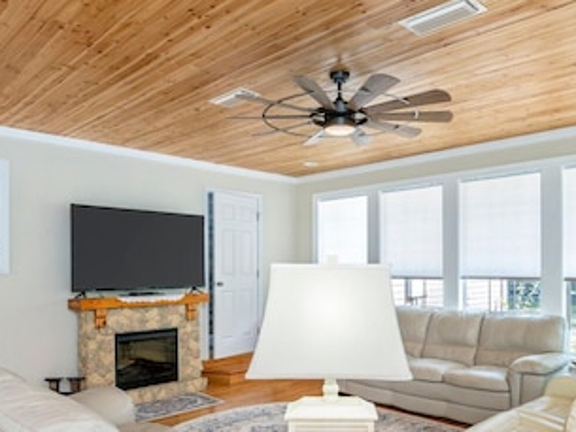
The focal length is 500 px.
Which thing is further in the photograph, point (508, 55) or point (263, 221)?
point (263, 221)

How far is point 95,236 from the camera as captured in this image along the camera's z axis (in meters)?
5.28

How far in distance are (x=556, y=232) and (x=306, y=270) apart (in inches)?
159

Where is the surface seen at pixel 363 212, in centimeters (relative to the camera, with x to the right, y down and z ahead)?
(105, -3, 669)

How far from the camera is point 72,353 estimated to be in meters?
5.22

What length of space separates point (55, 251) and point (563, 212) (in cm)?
499

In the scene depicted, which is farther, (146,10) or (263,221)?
(263,221)

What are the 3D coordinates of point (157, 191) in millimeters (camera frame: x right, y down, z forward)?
(-1466, -261, 6015)

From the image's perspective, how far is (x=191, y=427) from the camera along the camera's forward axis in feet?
13.9

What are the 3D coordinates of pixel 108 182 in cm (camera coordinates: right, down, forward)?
(-188, -34, 562)

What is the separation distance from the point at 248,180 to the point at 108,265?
231 cm

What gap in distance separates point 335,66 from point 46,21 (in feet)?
5.14

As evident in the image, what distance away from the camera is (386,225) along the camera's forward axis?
6.34 metres

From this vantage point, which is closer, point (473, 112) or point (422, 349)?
point (473, 112)

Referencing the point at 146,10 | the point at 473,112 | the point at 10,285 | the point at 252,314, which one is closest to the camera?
the point at 146,10

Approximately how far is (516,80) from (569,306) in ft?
8.04

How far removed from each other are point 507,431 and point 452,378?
1532 millimetres

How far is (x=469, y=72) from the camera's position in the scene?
318 centimetres

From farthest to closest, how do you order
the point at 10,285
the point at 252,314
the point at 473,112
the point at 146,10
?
the point at 252,314 > the point at 10,285 > the point at 473,112 > the point at 146,10

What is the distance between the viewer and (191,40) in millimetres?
2875

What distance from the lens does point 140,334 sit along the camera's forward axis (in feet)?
17.8

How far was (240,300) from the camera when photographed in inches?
269

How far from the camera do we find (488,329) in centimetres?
461
